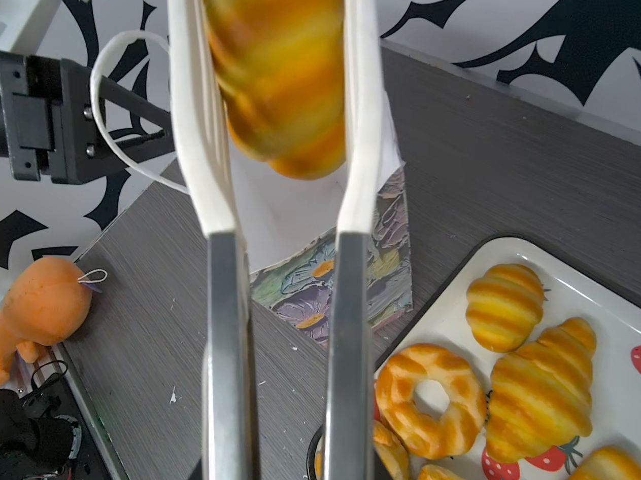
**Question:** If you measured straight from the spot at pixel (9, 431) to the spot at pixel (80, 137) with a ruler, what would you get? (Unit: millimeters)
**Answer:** 352 mm

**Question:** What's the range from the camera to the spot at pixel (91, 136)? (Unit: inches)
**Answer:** 8.0 in

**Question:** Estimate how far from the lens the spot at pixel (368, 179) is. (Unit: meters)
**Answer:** 0.069 m

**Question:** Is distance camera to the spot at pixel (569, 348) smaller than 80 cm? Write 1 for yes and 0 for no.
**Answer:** 1

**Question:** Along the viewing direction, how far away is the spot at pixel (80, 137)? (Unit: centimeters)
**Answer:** 19.8 cm

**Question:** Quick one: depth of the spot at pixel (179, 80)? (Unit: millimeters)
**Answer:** 72 mm

